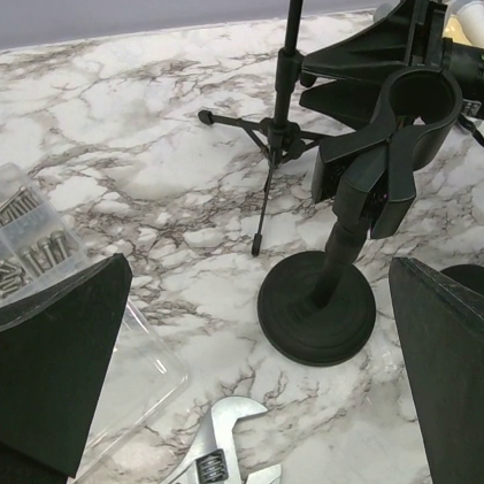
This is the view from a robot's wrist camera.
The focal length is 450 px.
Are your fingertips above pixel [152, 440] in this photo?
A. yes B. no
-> A.
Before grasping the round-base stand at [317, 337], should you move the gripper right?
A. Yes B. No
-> A.
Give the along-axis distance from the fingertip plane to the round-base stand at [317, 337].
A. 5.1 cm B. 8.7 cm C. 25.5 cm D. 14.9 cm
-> B.
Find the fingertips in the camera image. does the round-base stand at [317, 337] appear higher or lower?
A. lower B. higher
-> A.
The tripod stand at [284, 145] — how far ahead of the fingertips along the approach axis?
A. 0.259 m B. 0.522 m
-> A.
